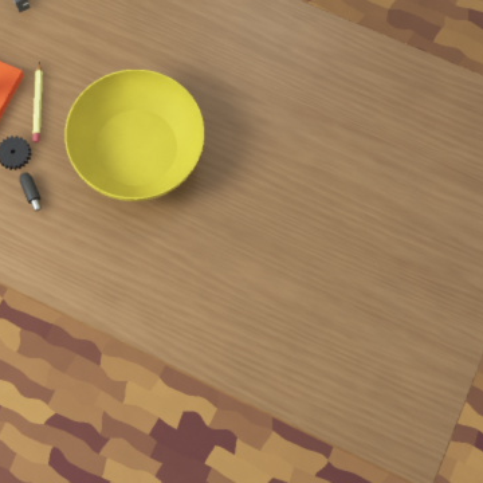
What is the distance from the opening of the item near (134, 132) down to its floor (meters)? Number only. 0.047
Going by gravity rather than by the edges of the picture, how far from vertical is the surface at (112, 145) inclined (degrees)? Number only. 90
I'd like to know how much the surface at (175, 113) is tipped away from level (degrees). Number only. 40
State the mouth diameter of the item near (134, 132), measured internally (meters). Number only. 0.167
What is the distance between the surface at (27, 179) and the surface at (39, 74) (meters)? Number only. 0.148
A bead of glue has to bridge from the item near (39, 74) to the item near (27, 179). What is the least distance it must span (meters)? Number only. 0.044
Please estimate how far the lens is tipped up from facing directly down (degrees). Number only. 16
